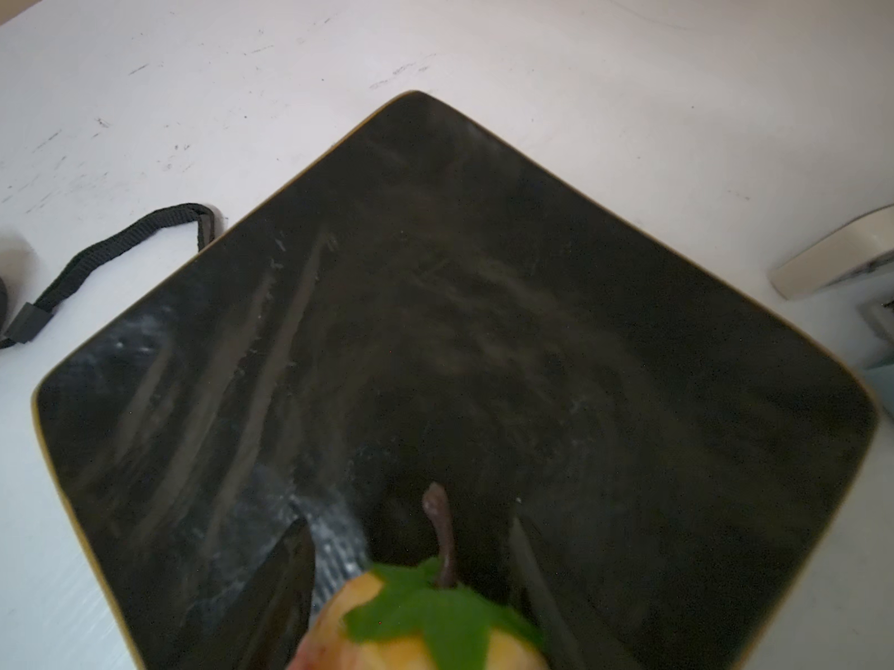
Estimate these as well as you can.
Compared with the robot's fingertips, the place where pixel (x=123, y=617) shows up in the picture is lower.
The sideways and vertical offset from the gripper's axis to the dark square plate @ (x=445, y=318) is 1.4cm right and 2.7cm up.
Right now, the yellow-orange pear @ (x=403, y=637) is 2.4cm from the gripper tips.
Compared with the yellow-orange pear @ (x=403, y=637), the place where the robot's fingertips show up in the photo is higher.
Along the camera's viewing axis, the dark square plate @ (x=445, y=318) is 13.9cm out.
